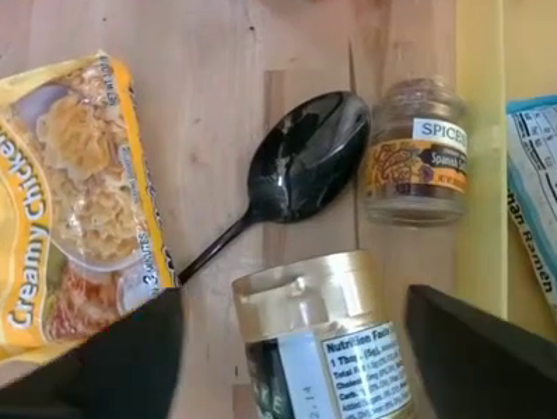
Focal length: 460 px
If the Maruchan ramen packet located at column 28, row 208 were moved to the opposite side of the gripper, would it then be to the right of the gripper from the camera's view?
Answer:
Yes
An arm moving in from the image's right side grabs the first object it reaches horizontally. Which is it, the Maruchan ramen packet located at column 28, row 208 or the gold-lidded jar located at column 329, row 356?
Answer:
The gold-lidded jar
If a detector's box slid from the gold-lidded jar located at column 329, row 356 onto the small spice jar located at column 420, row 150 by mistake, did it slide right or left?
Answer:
Right
